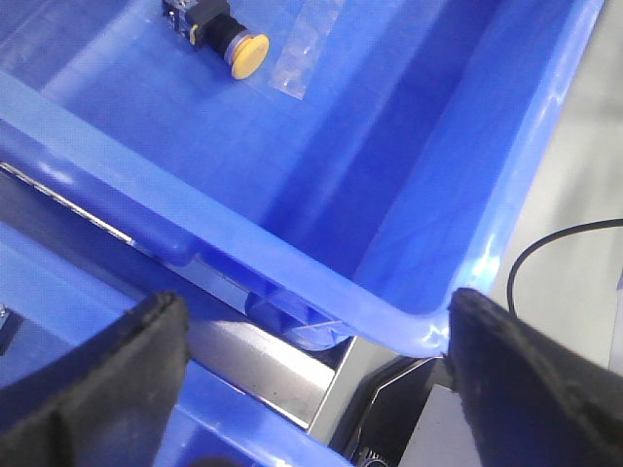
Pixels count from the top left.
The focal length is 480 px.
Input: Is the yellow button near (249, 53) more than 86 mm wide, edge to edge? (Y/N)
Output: N.
